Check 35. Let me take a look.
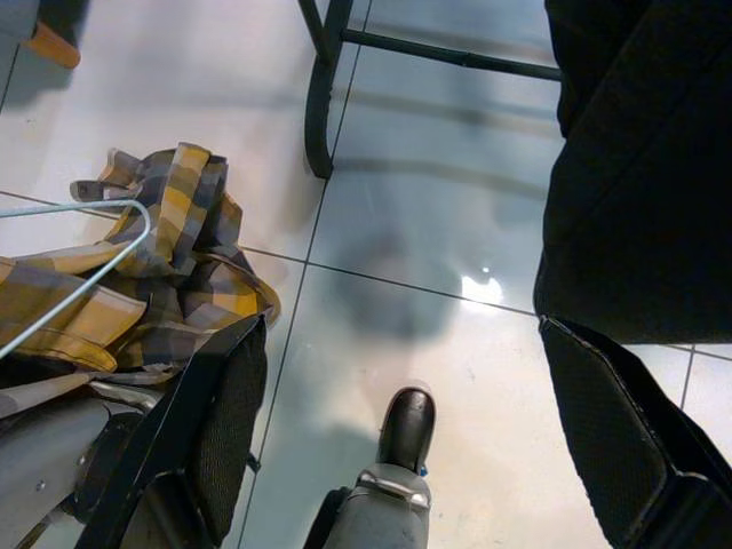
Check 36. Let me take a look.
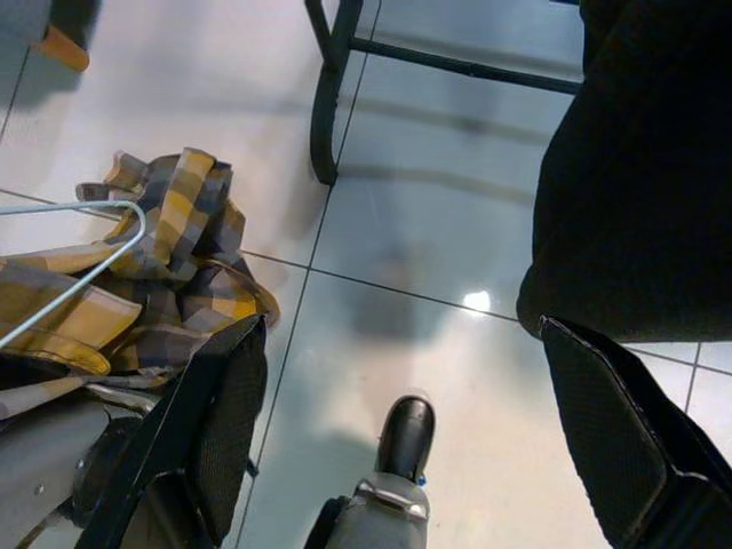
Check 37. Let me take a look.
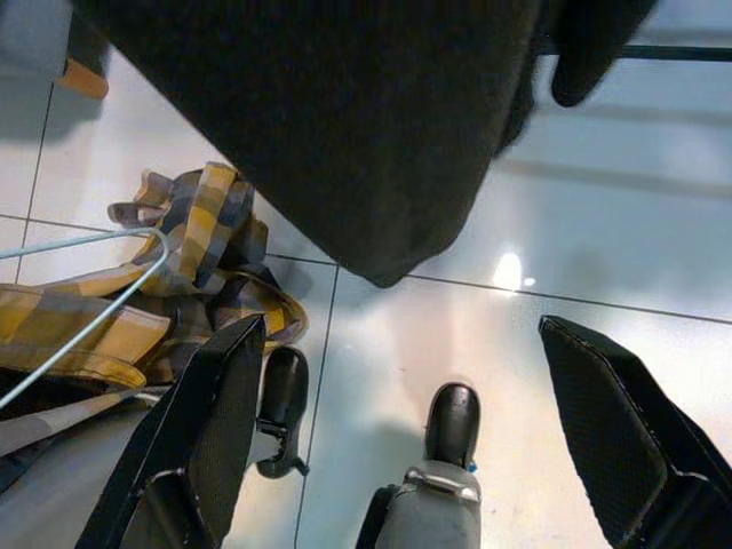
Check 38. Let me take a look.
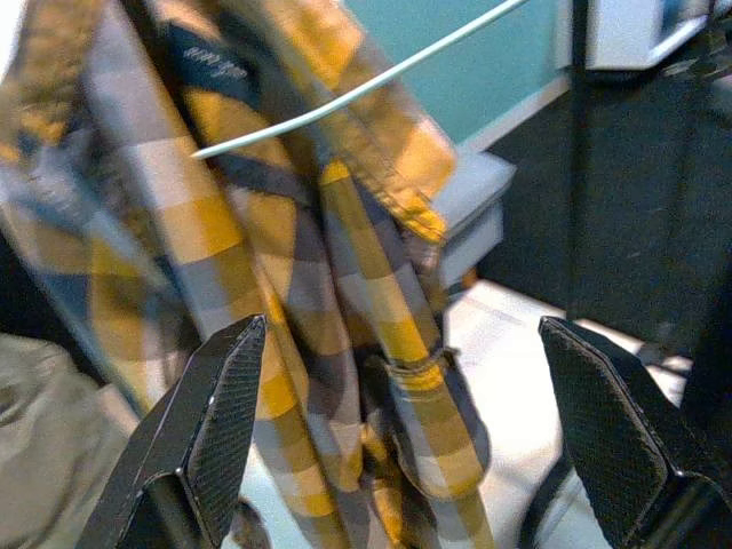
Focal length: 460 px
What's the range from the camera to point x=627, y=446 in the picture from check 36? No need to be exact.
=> 3 inches
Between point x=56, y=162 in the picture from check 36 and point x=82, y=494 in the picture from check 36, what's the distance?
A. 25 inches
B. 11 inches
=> A
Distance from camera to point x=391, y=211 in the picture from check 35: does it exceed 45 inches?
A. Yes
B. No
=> B
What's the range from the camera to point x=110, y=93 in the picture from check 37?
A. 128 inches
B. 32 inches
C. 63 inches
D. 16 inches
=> B
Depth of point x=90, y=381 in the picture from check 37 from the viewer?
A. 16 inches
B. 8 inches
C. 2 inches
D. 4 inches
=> A
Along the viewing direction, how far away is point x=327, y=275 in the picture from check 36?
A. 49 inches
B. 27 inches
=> B
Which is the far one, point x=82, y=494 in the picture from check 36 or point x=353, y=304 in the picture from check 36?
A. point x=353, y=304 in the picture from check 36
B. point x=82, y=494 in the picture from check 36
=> A
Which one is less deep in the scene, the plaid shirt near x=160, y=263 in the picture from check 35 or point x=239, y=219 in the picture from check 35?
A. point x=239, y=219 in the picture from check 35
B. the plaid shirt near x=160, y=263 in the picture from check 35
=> B
